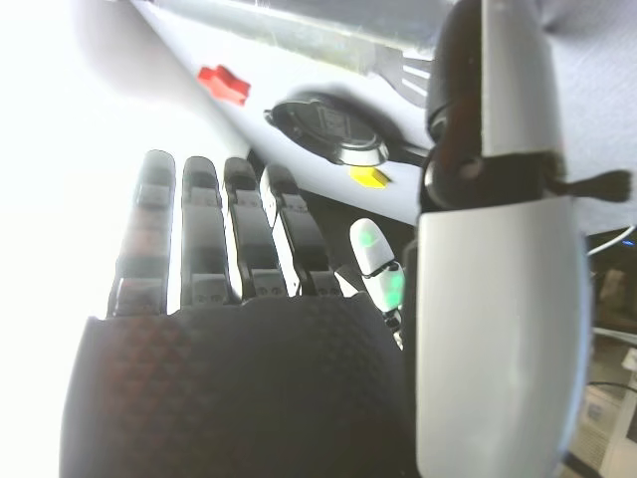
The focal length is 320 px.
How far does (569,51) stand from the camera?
0.185 m
